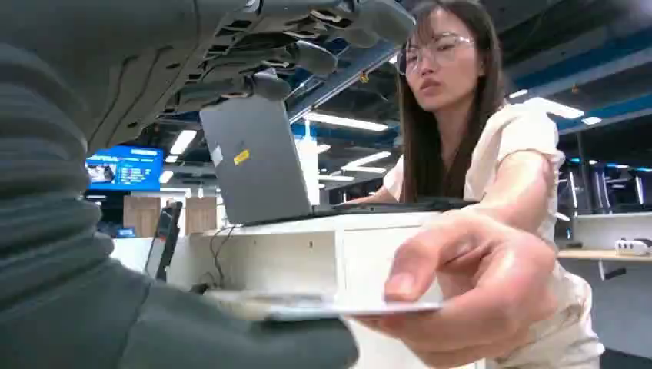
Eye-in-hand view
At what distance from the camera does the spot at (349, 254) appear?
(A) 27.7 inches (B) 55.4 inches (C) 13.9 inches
C
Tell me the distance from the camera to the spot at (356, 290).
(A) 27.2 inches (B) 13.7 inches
B
